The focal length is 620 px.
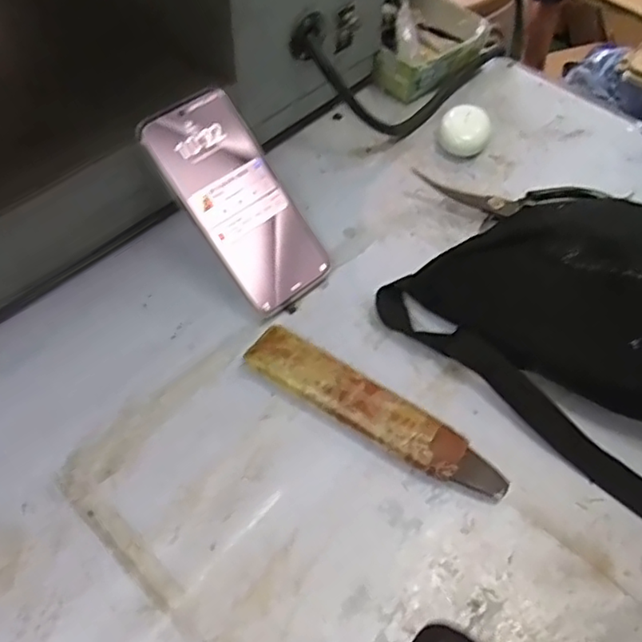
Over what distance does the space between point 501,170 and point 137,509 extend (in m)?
0.42

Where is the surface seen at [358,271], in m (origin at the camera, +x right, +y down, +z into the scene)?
(0.030, -0.040, 0.495)

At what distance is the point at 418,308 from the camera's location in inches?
18.43

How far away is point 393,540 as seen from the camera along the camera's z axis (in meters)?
0.37

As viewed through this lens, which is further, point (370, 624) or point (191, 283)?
point (191, 283)

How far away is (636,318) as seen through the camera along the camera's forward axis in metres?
0.41

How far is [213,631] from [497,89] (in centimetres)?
56.0

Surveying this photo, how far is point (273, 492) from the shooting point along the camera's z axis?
390mm

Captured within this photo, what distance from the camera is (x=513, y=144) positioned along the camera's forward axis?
589 millimetres

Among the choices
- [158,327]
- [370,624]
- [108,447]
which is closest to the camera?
[370,624]

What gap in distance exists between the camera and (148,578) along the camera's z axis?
359 mm

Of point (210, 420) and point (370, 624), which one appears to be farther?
point (210, 420)

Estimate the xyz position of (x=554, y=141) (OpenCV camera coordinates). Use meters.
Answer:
(0.224, -0.172, 0.593)

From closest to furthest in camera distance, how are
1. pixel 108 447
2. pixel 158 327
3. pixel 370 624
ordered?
pixel 370 624, pixel 108 447, pixel 158 327

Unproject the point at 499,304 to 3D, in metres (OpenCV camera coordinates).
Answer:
(0.129, -0.012, 0.447)

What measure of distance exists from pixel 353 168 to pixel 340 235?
0.284ft

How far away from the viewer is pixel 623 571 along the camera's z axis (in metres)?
0.36

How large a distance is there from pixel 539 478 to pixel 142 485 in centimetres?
25.2

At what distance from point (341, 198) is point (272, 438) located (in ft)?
0.78

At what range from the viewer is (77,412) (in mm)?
426

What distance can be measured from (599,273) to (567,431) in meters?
0.11

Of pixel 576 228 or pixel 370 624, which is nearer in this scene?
pixel 370 624

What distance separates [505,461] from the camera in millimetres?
404
